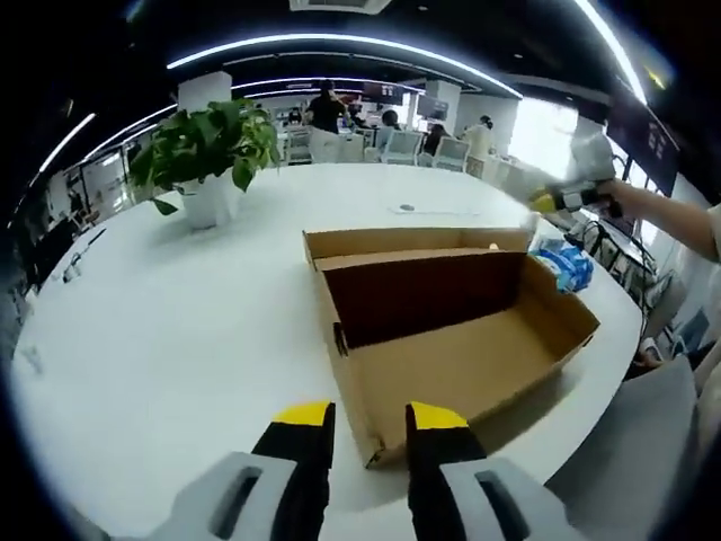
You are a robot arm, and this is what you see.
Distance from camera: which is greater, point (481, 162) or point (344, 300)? point (481, 162)
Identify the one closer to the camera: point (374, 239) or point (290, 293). point (290, 293)
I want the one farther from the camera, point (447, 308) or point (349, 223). point (349, 223)
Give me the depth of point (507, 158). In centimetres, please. around 363.6 cm
